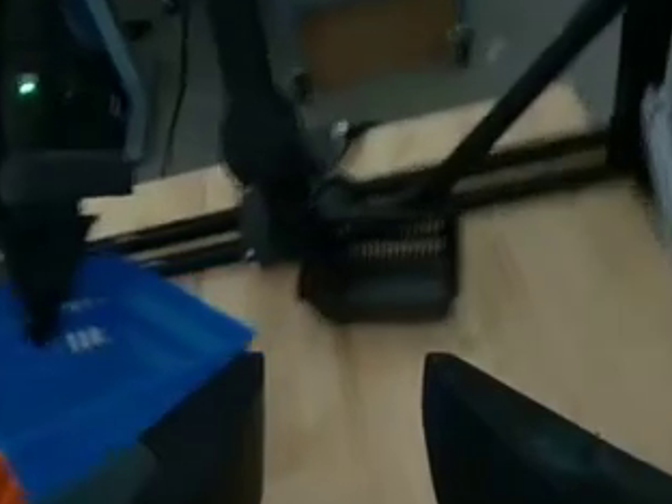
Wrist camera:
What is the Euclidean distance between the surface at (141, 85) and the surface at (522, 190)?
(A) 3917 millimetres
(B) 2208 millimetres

B

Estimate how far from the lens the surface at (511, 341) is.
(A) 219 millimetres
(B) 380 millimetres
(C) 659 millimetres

C

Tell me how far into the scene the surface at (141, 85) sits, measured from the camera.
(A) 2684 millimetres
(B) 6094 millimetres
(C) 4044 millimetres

A

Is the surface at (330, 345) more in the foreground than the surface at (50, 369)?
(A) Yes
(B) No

B

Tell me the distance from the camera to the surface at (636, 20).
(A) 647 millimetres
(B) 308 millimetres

A

